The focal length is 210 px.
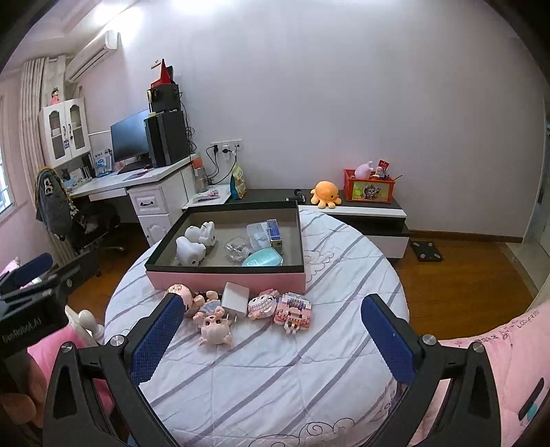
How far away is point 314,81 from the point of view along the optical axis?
3.677 feet

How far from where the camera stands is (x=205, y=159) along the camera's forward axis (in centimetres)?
152.6

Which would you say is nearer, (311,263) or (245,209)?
(311,263)

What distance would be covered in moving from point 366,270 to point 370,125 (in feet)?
4.26

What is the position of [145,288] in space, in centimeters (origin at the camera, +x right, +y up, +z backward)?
(-24.5, -10.2, -35.3)

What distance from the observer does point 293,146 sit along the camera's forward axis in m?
1.40

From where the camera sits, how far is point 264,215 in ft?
1.70

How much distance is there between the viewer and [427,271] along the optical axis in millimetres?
1220

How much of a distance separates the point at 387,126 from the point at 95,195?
2.25 metres

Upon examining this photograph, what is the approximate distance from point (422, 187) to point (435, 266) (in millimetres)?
631

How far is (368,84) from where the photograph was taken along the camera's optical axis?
1.05 metres

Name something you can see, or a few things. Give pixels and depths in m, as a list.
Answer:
- round table (309, 361): 0.230 m
- pink box (227, 277): 0.323 m

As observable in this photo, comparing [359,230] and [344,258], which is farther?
[359,230]

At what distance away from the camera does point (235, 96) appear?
4.083 feet

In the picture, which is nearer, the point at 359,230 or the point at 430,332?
the point at 430,332

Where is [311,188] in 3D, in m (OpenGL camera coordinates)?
(0.298, 0.350, -1.542)

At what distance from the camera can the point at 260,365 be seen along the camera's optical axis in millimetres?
232

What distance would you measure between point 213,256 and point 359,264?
0.29 metres
